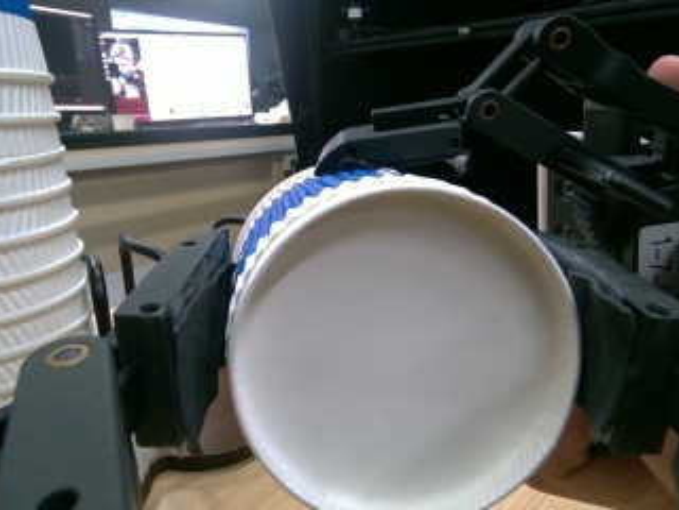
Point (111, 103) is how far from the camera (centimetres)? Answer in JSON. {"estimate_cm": 175.7}
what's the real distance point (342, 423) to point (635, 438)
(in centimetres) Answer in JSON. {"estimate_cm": 4.8}
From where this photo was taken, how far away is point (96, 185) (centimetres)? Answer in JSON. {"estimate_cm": 145.1}
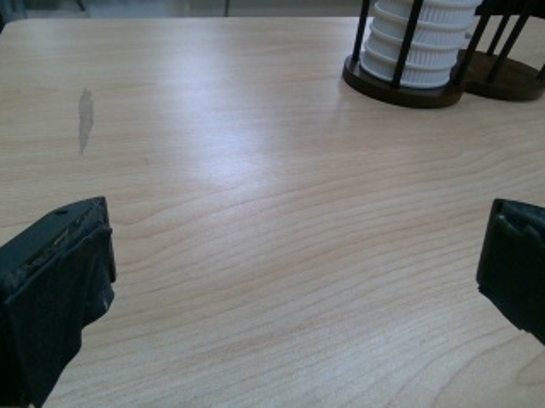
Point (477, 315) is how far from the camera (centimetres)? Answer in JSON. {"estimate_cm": 15.6}
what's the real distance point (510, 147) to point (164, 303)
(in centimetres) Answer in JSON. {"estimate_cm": 26.4}
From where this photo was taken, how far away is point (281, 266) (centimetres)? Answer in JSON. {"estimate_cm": 16.4}
